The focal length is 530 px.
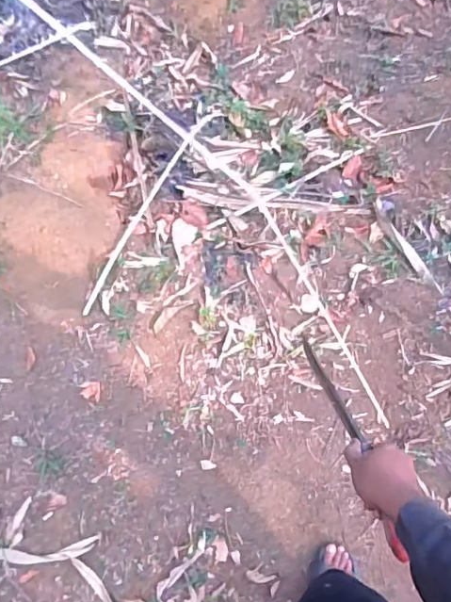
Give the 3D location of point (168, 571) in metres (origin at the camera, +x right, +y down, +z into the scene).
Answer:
(-0.147, 0.698, 1.326)

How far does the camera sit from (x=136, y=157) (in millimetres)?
1861

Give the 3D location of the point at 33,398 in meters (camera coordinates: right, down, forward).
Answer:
(-0.549, 0.289, 1.573)

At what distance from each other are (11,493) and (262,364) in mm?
775

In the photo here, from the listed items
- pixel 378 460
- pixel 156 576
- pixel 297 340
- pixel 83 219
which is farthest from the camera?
pixel 83 219

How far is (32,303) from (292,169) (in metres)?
0.943

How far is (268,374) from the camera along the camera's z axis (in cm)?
152.5

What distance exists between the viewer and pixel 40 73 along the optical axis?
2.075m

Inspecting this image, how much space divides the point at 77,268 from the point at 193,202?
427mm

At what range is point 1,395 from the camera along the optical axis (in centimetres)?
159.3

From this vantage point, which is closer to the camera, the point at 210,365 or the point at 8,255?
the point at 210,365

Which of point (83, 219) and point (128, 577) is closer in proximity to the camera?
point (128, 577)

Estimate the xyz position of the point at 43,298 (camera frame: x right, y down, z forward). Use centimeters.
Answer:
(-55.1, -0.2, 169.6)

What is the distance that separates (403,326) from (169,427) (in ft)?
2.463

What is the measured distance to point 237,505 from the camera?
1369mm

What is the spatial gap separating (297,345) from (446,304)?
1.558ft

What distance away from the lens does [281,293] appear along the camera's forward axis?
164.8 cm

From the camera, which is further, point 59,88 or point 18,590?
point 59,88

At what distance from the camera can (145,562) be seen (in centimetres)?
134.5

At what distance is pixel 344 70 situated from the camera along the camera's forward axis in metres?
2.017

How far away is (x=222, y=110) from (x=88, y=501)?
1374mm

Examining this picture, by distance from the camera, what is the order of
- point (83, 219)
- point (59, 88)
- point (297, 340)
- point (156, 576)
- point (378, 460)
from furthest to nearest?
1. point (59, 88)
2. point (83, 219)
3. point (297, 340)
4. point (156, 576)
5. point (378, 460)

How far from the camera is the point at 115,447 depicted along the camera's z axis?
1.486 meters
